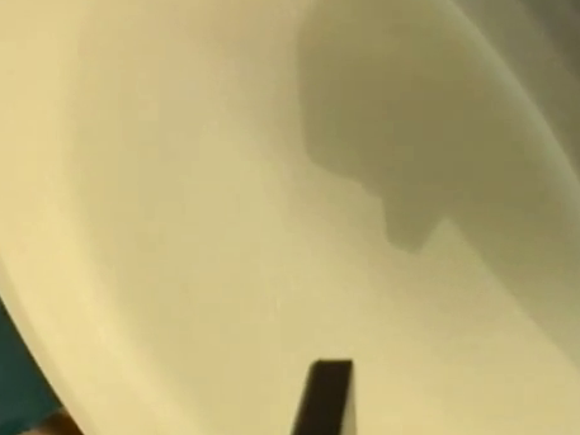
The z-distance from the camera to the plates at (218,185) is 0.263 metres.
Looking through the camera, the surface at (107,424) is about 0.336 metres away.
From the viewpoint of this photo, the surface at (84,398) is 0.337 metres away.
Along the optical axis, the surface at (188,415) lies beyond the surface at (367,321) by 0.079 metres.
A straight line from the surface at (9,217) to the plates at (218,185) would be 0.091 metres long.
A straight line from the surface at (382,223) to the surface at (84,398) would be 0.161 metres long.
Straight-line distance, the surface at (367,321) to the surface at (107,424): 0.135 metres.
